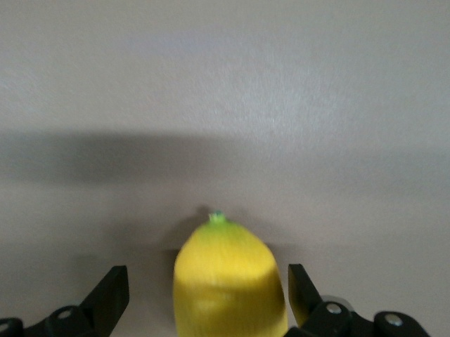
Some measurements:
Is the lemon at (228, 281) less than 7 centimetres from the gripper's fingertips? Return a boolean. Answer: true
